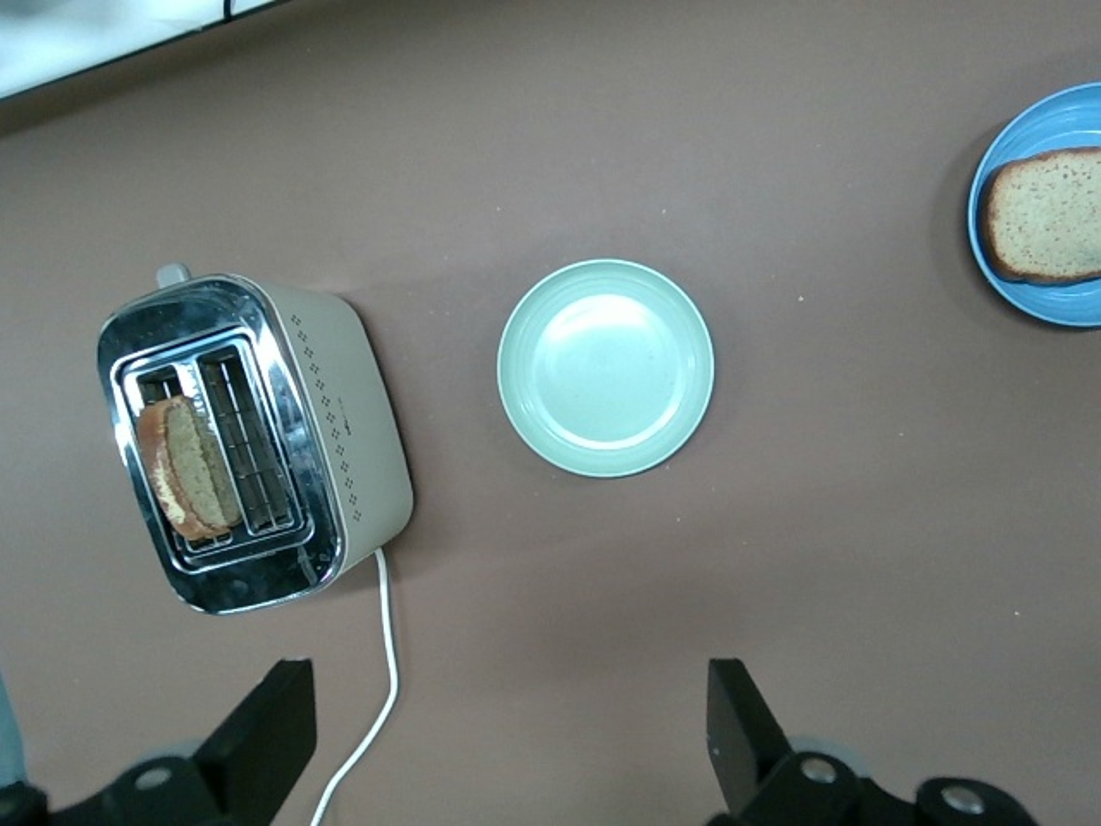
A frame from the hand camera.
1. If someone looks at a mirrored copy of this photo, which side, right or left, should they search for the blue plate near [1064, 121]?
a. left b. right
a.
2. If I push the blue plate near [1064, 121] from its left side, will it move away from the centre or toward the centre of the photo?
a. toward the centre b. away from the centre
b.
